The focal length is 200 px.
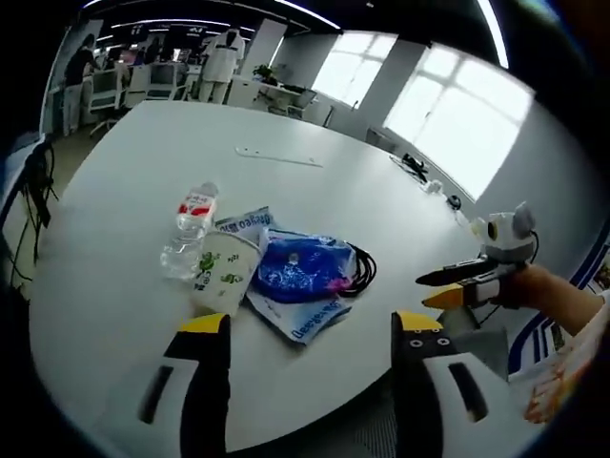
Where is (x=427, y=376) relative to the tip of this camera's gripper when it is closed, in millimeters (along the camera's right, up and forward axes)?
(48, -8, -72)

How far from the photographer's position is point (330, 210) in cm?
46.9

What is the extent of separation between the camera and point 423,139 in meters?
2.222

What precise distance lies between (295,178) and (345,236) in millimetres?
205

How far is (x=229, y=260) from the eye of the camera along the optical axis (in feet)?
0.613

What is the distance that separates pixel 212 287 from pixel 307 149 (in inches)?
26.42

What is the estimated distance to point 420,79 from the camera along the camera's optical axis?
2.029 metres

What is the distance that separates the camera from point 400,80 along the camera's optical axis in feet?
7.400

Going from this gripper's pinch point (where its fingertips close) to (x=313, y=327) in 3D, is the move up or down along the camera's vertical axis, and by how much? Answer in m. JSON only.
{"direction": "down", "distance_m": 0.069}

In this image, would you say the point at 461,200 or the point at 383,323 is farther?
the point at 461,200

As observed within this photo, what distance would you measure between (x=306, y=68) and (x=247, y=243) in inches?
215.63

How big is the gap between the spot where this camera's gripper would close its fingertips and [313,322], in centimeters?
12.0

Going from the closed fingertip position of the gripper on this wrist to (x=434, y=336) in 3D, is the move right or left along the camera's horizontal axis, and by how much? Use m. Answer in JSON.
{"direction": "right", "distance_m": 0.066}

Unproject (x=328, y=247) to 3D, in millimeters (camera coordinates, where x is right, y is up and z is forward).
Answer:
(26, -31, 296)

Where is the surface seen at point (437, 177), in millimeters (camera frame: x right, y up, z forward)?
(1570, 606, 2096)

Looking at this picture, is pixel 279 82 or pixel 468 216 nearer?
pixel 468 216

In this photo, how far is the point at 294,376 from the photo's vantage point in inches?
7.21

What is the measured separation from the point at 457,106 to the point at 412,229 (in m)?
2.446

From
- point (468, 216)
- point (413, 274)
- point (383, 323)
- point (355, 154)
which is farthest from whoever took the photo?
point (468, 216)

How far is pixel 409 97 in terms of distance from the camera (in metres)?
2.263

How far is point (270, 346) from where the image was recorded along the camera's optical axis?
200 millimetres

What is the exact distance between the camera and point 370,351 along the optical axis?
242 mm

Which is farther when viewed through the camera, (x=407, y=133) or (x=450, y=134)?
(x=407, y=133)

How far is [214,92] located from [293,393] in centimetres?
302.7

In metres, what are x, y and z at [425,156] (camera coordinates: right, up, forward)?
(1.498, 0.909, 2.205)

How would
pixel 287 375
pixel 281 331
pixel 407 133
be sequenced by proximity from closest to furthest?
pixel 287 375, pixel 281 331, pixel 407 133

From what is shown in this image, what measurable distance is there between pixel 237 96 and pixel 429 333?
3461mm
